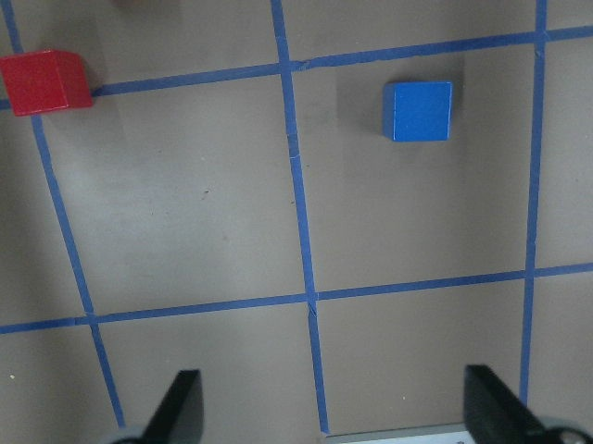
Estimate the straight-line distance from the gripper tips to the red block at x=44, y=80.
The red block at x=44, y=80 is 13.9 in away.
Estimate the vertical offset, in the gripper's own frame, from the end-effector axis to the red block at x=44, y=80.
You'd move 6.2 in up.
